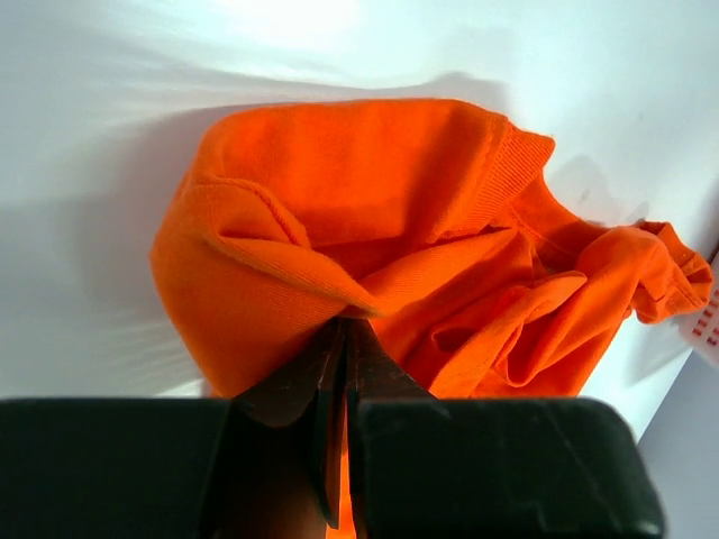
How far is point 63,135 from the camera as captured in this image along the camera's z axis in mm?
86

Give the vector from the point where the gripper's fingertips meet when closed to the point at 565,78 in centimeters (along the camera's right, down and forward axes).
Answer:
(8.2, -9.1, 1.5)

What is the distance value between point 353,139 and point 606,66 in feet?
0.410

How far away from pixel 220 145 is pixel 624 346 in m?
0.378

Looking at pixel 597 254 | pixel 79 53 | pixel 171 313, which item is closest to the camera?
pixel 79 53

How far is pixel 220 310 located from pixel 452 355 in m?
0.089

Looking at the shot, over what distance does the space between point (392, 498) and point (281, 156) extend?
3.77 inches

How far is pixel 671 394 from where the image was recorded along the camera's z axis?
0.628 metres

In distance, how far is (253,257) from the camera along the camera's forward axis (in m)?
0.105

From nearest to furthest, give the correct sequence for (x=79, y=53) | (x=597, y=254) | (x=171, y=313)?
(x=79, y=53)
(x=171, y=313)
(x=597, y=254)

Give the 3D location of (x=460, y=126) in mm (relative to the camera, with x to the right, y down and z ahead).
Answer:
(29, -45, 131)

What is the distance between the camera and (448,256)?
0.151 m

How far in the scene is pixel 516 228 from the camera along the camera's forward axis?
0.180 meters

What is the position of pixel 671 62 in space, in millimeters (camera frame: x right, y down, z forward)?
(143, -99, 202)

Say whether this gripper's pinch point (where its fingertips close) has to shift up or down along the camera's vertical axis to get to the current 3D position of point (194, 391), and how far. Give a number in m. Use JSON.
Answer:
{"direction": "down", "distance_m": 0.019}

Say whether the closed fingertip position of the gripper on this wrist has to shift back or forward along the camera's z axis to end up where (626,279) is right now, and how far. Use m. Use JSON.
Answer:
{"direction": "forward", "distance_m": 0.039}

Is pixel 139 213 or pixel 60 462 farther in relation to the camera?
pixel 139 213

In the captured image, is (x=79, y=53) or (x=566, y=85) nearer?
(x=79, y=53)

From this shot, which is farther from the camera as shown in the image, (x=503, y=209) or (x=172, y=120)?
(x=503, y=209)

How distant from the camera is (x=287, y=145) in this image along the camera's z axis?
11.0 centimetres

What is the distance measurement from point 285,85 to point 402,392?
3.02 inches

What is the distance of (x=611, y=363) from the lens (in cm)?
37.1

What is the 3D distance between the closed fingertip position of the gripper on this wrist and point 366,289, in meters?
0.022

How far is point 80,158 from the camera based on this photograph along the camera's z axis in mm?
89

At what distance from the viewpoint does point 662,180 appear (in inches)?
10.10

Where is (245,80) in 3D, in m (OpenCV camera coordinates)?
(-0.027, -0.045, 0.100)

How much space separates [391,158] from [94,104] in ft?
0.246
